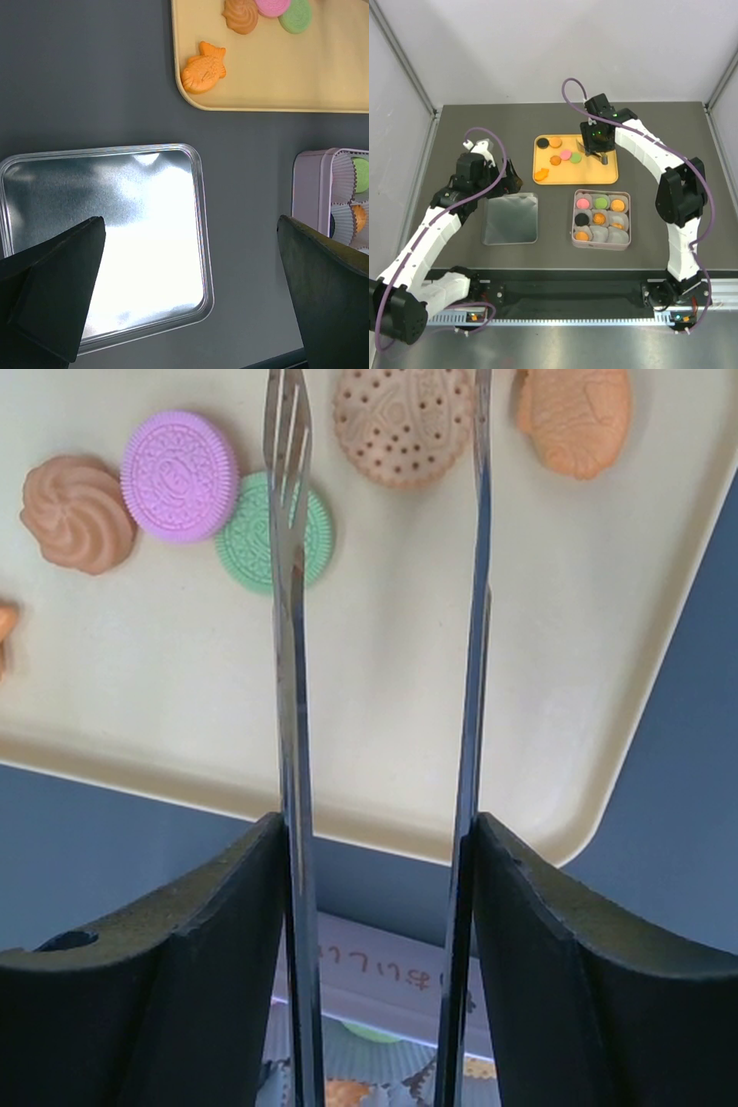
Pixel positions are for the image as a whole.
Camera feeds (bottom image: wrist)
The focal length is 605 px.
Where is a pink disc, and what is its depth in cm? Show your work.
Position in the image: (178, 474)
Opposite edges: (180, 410), (180, 543)
Apparent size = 543 - 410 = 133 px
True size ≈ 4.4 cm
Distance = focal length * true size / apparent size = 605 * 4.4 / 133 = 20.0 cm
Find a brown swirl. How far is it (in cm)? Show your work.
Position in the image: (79, 514)
Opposite edges: (34, 537), (121, 493)
Apparent size = sqrt((121 - 34)^2 + (537 - 493)^2) = 97 px
True size ≈ 3.7 cm
Distance = focal length * true size / apparent size = 605 * 3.7 / 97 = 23.1 cm
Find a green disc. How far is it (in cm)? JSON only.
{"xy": [253, 553], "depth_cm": 22.3}
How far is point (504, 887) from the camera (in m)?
0.106
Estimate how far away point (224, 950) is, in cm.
8.7
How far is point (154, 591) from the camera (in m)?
0.237
